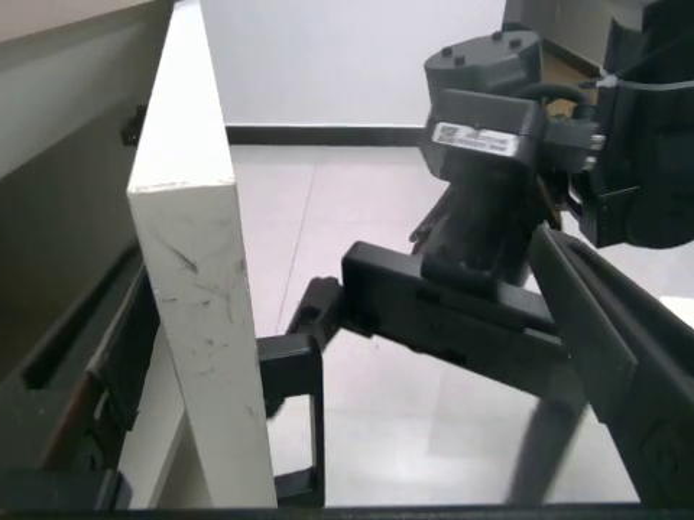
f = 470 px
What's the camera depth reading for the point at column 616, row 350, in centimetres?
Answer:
8.7 cm
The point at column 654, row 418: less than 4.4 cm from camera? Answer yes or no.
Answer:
no
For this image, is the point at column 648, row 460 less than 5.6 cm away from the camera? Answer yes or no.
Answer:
no
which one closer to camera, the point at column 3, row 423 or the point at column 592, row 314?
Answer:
the point at column 3, row 423
